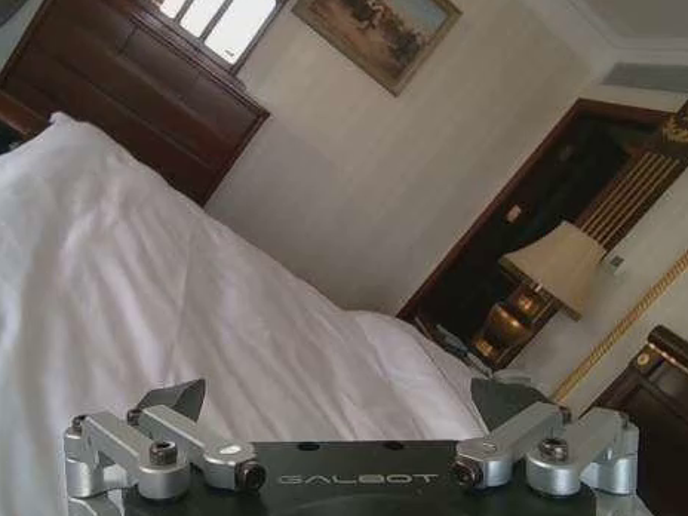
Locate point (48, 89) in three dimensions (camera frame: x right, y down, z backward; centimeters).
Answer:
(-144.0, -82.0, -274.4)

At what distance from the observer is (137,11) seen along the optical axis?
2.714m

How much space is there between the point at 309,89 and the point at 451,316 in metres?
1.710

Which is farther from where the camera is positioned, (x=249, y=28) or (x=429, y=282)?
(x=429, y=282)

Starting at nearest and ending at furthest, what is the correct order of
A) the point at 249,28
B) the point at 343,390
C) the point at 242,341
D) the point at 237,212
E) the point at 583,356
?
the point at 242,341
the point at 343,390
the point at 583,356
the point at 249,28
the point at 237,212

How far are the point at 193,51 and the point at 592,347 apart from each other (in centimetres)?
231.6

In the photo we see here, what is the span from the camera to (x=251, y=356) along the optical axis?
1014 millimetres

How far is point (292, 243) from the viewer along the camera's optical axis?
3.744m

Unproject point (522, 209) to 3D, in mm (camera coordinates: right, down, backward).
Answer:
(1137, -308, -3809)

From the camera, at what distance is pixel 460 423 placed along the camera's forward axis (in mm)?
1347

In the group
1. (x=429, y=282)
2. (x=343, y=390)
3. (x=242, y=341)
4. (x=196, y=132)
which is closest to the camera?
(x=242, y=341)

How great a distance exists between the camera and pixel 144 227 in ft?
3.749

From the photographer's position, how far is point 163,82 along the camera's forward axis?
112.06 inches

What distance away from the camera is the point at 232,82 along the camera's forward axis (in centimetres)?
295.1

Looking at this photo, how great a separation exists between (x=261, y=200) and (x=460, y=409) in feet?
8.055

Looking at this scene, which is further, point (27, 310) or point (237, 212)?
point (237, 212)

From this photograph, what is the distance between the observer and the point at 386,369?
1591 millimetres

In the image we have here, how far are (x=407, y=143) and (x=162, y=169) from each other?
1524 mm

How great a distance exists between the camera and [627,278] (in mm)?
2662

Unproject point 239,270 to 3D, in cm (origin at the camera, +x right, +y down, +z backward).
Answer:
(-24.2, 2.9, -133.8)

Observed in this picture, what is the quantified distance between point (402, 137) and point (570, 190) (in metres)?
1.090

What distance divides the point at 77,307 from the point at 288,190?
2.892 meters

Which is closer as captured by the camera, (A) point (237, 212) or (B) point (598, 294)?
(B) point (598, 294)
